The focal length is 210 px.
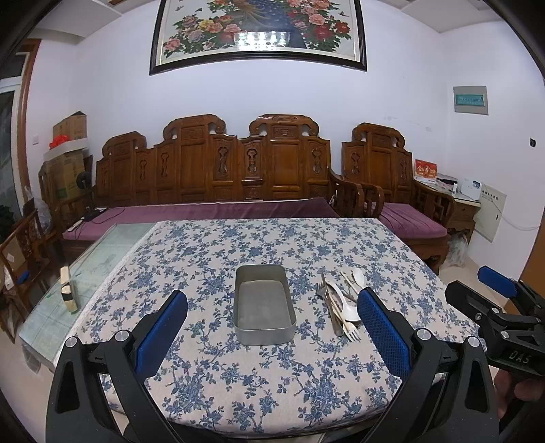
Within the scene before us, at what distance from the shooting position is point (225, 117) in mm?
1407

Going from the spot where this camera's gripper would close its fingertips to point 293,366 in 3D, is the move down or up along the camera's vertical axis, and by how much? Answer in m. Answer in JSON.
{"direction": "down", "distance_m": 0.215}

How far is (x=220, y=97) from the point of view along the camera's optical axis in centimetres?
133.7

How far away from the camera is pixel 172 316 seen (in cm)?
9.5

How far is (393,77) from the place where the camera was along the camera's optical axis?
1235mm

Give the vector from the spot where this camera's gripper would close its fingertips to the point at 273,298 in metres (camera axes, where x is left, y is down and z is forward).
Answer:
(-0.003, 0.129, 0.369)

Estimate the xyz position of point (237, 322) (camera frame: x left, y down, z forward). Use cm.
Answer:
(7.6, 19.9, 42.7)

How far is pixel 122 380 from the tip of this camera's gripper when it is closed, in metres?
0.10

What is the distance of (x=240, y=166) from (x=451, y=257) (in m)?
1.98

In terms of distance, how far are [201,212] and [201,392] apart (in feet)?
3.86

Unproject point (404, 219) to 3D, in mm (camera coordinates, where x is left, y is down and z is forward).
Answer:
(-876, -84, 1184)

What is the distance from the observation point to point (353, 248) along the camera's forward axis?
2.337 feet

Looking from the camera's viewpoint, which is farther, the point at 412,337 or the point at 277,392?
the point at 277,392

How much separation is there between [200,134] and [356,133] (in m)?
1.23

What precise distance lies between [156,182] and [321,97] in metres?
1.48

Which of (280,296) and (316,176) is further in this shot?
(316,176)

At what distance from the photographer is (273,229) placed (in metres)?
0.85

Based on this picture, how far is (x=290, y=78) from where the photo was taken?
1294 mm

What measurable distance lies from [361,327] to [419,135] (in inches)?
74.73

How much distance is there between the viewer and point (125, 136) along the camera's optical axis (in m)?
1.36

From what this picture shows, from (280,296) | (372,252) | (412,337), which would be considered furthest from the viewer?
(372,252)

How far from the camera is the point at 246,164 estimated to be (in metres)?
1.49

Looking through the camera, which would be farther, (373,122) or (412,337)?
(373,122)

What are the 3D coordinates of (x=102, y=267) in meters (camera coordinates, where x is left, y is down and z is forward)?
(0.610, 0.127, 0.564)

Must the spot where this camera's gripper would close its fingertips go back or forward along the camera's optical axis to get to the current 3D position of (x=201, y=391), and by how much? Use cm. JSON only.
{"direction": "forward", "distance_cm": 14.1}

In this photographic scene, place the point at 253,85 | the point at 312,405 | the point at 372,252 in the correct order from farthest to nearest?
the point at 253,85 → the point at 372,252 → the point at 312,405

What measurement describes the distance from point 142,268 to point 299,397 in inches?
22.80
